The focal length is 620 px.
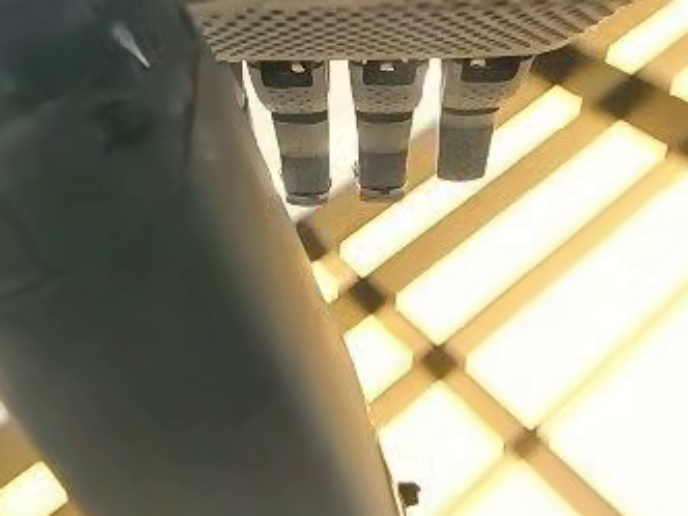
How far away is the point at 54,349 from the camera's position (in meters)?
0.057

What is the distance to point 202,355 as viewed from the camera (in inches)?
2.35

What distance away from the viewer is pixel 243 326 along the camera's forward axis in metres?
0.060

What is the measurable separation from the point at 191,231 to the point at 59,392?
0.069ft

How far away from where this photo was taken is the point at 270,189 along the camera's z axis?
0.063 m

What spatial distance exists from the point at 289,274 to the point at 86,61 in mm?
26

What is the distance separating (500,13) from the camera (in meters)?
0.074

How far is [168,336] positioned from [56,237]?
1.3 cm

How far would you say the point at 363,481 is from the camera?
74 millimetres

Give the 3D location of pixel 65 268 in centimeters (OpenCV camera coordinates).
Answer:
(-2.4, 0.1, 5.4)

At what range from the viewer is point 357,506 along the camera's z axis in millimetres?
74

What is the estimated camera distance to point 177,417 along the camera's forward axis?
0.062 meters

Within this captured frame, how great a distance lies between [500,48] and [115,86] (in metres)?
0.059

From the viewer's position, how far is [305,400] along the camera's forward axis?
0.215 feet

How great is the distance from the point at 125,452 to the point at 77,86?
36 millimetres

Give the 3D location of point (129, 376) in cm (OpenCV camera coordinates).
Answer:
(-2.1, 1.1, 5.9)

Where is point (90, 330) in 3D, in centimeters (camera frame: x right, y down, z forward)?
(-2.3, 0.7, 5.6)
